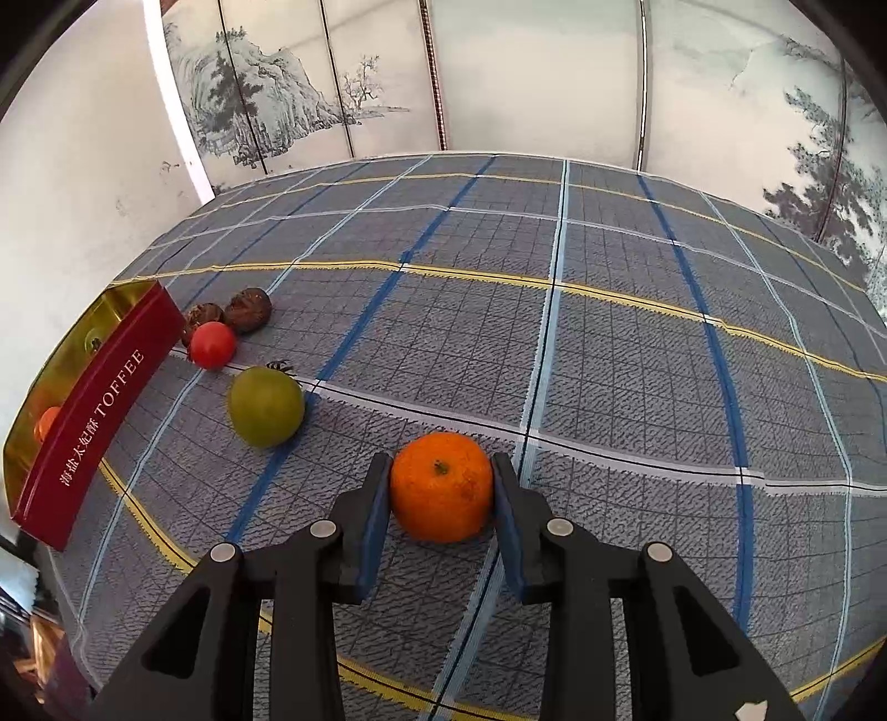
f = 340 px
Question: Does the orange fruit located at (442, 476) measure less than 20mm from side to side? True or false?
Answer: false

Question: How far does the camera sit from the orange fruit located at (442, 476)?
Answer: 99mm

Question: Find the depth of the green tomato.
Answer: 127mm

